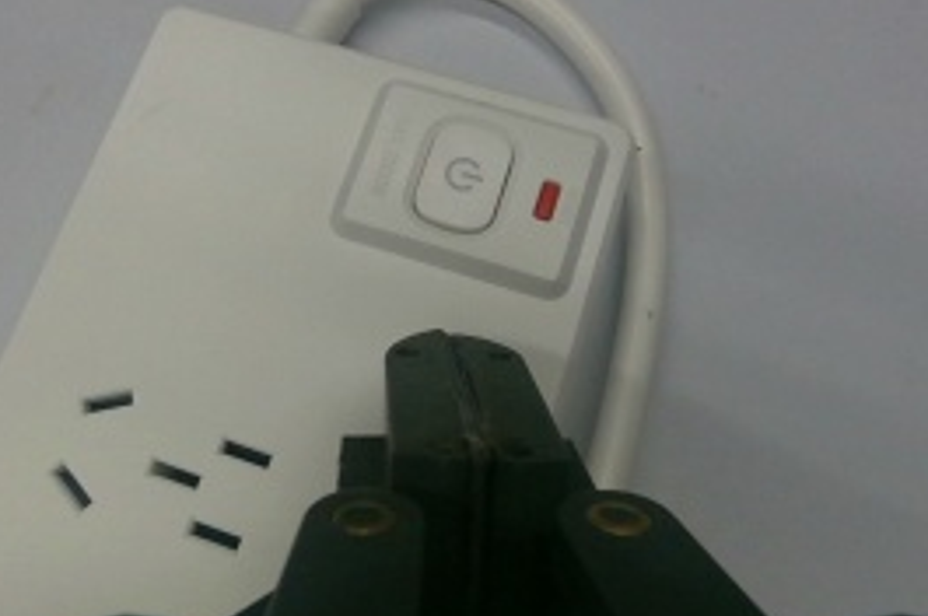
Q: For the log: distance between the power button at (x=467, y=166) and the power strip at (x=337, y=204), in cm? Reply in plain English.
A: ~2.1 cm
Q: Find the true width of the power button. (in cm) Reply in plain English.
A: It measures about 1.3 cm.
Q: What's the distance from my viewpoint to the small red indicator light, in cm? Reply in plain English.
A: Close to 11.9 cm.
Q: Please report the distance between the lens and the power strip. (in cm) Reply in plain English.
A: 12.2 cm, roughly.
